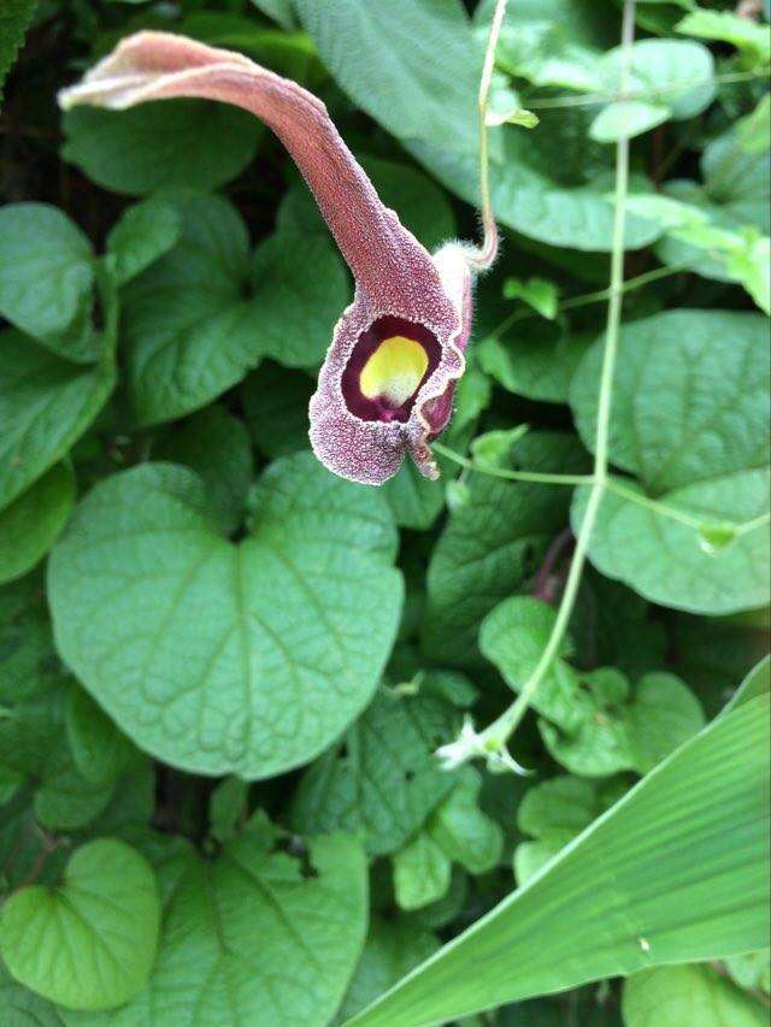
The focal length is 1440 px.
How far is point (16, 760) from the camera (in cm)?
36.9
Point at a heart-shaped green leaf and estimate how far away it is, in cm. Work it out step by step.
Position in the image: (228, 614)
Opposite edges: (52, 607), (396, 619)
Apparent span = √((396 − 52)² + (619 − 607)²) = 344 px
Actual span ≈ 8.7 cm
Depth = focal length × actual span ÷ apparent span = 1440 × 8.7 ÷ 344 = 36.4 cm
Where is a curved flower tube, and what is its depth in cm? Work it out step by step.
Position in the image: (374, 242)
Opposite edges: (182, 36), (435, 473)
Apparent span = √((435 − 182)² + (473 − 36)²) = 505 px
Actual span ≈ 7.9 cm
Depth = focal length × actual span ÷ apparent span = 1440 × 7.9 ÷ 505 = 22.5 cm
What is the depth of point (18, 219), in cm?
36.4
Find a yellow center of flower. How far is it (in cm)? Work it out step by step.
Position in the image: (394, 370)
Opposite edges: (369, 399), (418, 342)
Apparent span = √((418 − 369)² + (399 − 342)²) = 75 px
Actual span ≈ 1.2 cm
Depth = focal length × actual span ÷ apparent span = 1440 × 1.2 ÷ 75 = 23.0 cm
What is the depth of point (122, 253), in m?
0.366
